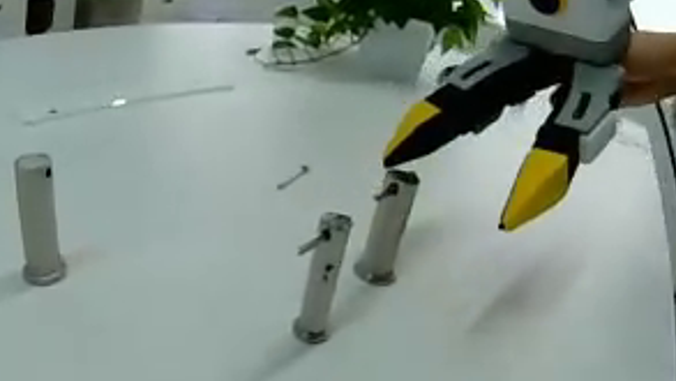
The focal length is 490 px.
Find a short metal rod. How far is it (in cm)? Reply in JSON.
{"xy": [400, 183], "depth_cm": 25.4}
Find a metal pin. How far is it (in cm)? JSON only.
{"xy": [312, 326], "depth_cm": 22.7}
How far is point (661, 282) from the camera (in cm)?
37.6
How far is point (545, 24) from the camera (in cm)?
24.6
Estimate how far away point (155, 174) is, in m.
0.352
